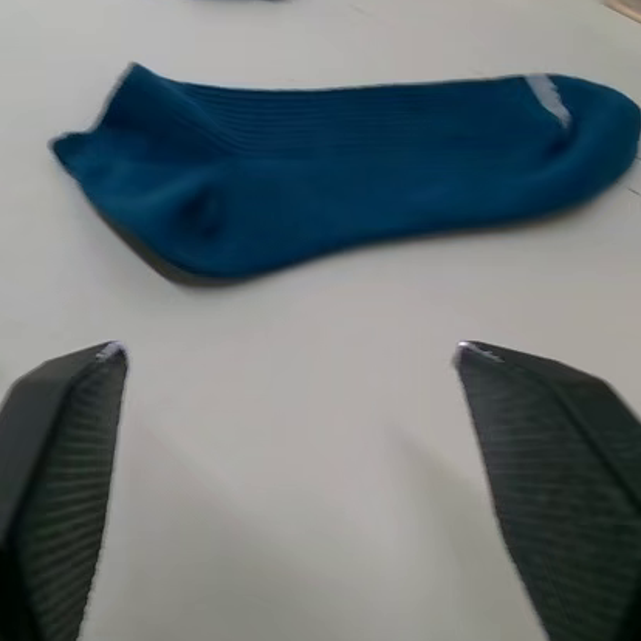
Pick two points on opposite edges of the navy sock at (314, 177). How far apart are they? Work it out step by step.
Physical size: about 18.8 cm
Edges: (66, 172), (610, 184)
Size in the image = sqrt((610 - 66)^2 + (184 - 172)^2) = 544 px
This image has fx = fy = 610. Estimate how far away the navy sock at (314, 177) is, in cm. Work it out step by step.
Distance from the camera = focal length * physical size / size in the image = 610 * 18.8 / 544 = 21.1 cm
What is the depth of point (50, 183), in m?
0.185
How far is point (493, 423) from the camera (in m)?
0.092
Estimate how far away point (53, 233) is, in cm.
17.4
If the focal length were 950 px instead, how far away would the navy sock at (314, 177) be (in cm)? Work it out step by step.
Distance from the camera = focal length * physical size / size in the image = 950 * 18.8 / 544 = 32.8 cm
